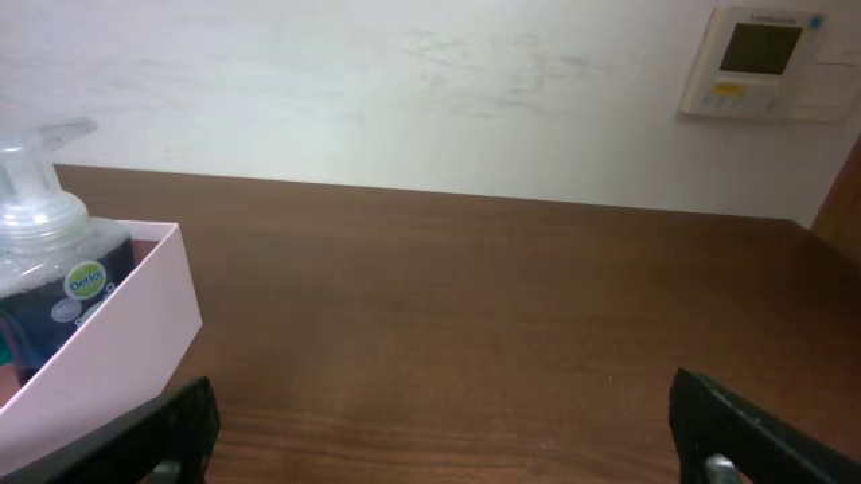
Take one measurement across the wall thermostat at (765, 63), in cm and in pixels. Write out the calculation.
Actual size ≈ 14.8 cm
Endpoints: (695, 60), (815, 66)
Apparent size = √((815 − 695)² + (66 − 60)²) = 120 px
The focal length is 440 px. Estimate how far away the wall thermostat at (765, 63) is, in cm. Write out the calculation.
Depth = focal length × actual size / apparent size = 440 × 14.8 / 120 = 54.3 cm
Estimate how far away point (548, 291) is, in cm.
43.6
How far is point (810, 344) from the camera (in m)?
0.394
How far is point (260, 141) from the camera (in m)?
0.602
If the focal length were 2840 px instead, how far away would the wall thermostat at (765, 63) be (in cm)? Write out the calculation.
Depth = focal length × actual size / apparent size = 2840 × 14.8 / 120 = 350.3 cm
